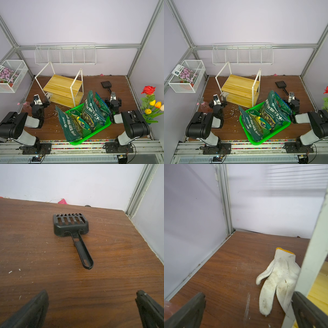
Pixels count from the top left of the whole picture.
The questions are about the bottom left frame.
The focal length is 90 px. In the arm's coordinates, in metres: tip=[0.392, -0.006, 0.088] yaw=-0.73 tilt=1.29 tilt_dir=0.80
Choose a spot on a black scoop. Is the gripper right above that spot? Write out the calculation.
Black scoop: pixel (72, 224)
Where the gripper would land: (84, 315)
Error right in the image ≈ -0.050 m
Error up in the image ≈ 0.177 m
Image right, in the arm's axes = (cos(yaw), sin(yaw)) = (cos(-0.73), sin(-0.73)) = (0.745, -0.667)
Image up, in the arm's axes = (-sin(yaw), cos(yaw)) = (0.667, 0.745)
Move = error right × image right + error up × image up = -0.050 × (0.745, -0.667) + 0.177 × (0.667, 0.745) = (0.081, 0.165) m
Goal = tip + move = (0.392, -0.006) + (0.081, 0.165) = (0.473, 0.159) m
Length of the move = √(0.081² + 0.165²) = 0.184 m
Lined up (within 0.02 m)? 0.184 ≥ 0.02, so no
